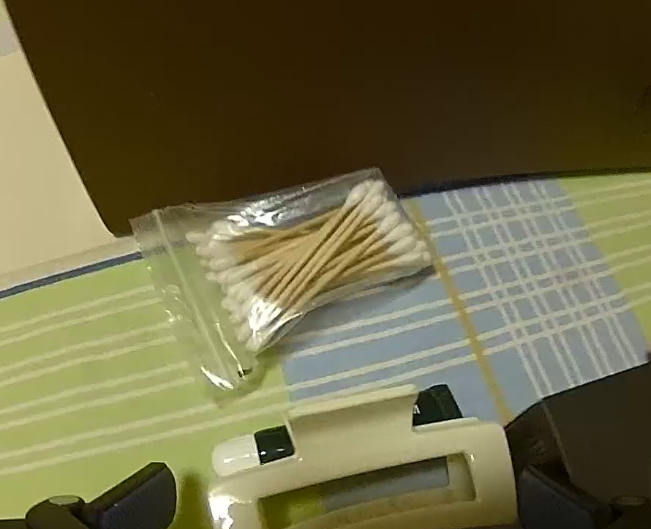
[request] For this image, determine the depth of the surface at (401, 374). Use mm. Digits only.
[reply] 185
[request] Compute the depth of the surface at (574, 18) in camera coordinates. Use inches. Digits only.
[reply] 5.9
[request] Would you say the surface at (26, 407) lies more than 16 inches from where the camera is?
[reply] no
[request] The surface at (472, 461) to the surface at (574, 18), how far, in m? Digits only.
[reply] 0.141
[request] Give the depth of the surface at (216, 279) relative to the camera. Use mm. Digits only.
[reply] 182
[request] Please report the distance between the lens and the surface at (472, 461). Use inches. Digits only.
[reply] 5.5
